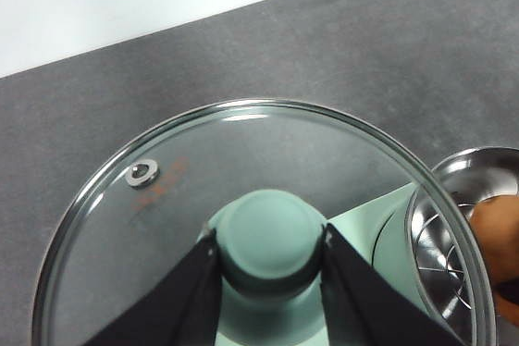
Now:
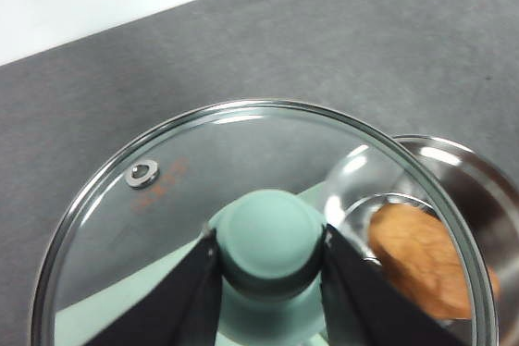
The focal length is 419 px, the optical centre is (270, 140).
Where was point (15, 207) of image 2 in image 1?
hidden
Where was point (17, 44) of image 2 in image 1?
[94, 35]
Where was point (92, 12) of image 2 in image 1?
[167, 7]
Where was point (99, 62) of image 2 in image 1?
[170, 57]
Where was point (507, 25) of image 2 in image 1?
out of view
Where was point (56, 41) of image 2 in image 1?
[130, 34]
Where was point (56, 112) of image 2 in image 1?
[130, 103]
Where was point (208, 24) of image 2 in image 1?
[276, 25]
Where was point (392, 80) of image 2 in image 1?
[461, 91]
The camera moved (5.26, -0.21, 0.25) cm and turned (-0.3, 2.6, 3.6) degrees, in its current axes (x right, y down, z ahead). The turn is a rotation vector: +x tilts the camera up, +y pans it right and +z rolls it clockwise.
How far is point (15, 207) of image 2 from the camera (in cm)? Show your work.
Same point in image 1: hidden, so can't triangulate
Estimated depth ~ 40.4 cm
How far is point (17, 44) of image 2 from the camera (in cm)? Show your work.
Same point in image 1: (94, 35)
Lens distortion: small
With the camera's turn undone = (94, 35) rotated by (0.3, -2.6, -3.6) degrees = (64, 43)
Shift in x = 64 - 17 = 47 px
Pixels from centre = 64 - 270 = -206 px
Depth = (focal length * move right - pixels from centre * move ahead) / shift = (419 * 5.26 - (-206) * 0.25) / 47 = (2203.94 - (-51.5)) / 47 = 2255.44 / 47 = 48.0 cm
